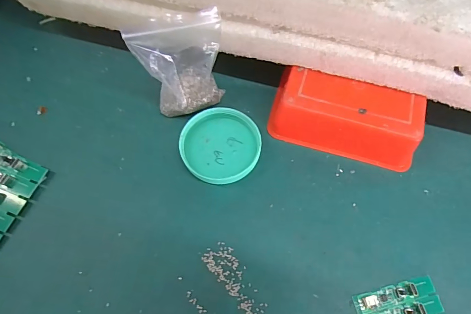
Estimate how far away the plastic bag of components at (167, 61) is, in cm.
25.2
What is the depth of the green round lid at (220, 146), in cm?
26.9
